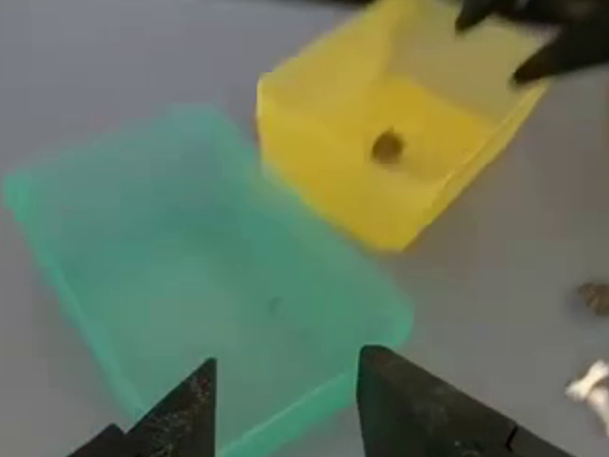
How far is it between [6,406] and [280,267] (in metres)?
0.16

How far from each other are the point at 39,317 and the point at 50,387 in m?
0.04

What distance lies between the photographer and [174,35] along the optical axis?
50.8cm

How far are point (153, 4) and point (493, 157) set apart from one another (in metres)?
0.31

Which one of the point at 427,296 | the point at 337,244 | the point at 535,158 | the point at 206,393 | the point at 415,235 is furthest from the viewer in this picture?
the point at 535,158

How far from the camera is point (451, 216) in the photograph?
0.41 meters

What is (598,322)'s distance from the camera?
0.37 metres

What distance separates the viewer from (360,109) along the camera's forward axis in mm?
474

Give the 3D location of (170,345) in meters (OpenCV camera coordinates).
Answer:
(-0.071, 0.062, 0.318)

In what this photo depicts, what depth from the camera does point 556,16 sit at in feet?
1.90

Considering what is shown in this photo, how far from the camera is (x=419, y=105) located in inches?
19.16

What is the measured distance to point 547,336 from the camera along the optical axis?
361 millimetres

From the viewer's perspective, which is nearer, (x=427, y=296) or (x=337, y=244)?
(x=337, y=244)

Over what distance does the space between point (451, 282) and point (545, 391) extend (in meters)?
0.08

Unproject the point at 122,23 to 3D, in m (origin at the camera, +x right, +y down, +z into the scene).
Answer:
(-0.152, -0.170, 0.508)

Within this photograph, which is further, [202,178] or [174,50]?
[174,50]

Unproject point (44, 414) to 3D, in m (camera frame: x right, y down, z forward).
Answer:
(-0.126, 0.090, 0.281)

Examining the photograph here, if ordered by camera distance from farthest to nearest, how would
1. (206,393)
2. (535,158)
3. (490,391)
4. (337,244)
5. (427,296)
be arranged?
(535,158) → (427,296) → (490,391) → (337,244) → (206,393)

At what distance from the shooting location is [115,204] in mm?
358

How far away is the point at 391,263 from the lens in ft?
1.24

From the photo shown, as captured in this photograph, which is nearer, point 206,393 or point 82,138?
point 206,393

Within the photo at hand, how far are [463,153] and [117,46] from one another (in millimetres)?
278

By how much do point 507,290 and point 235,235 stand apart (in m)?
0.16
